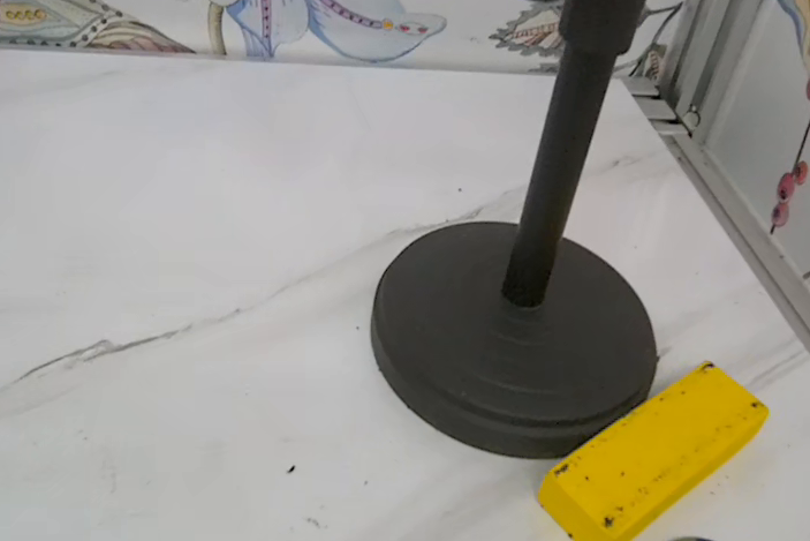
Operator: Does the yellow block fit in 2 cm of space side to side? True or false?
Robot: false
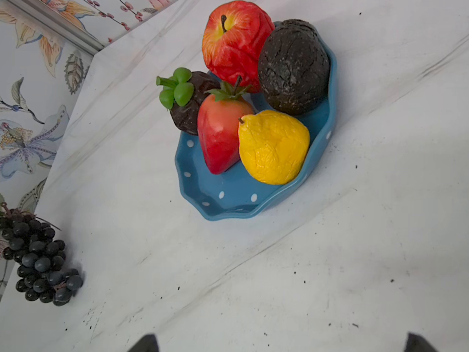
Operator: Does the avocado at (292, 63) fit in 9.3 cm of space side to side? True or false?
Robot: true
